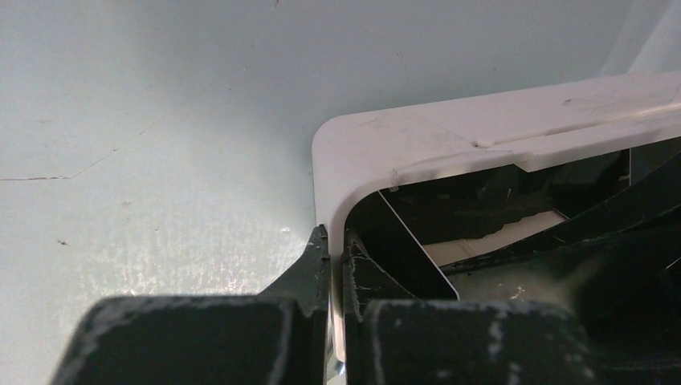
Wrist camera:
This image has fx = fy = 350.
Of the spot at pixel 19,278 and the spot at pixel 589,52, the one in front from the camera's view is the spot at pixel 19,278.
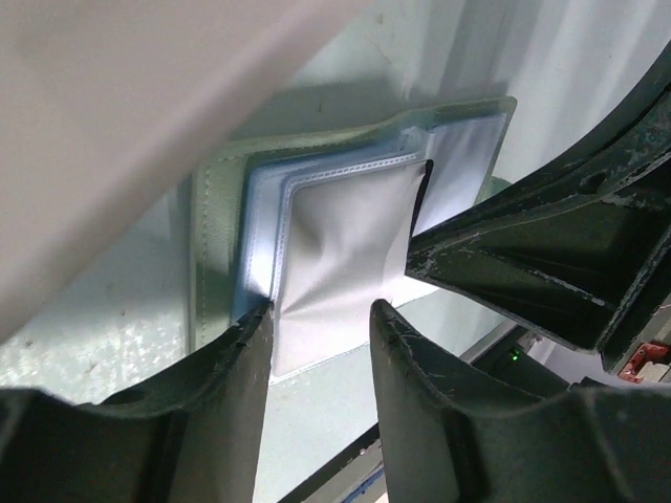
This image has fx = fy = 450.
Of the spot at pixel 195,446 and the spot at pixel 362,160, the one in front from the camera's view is the spot at pixel 195,446.
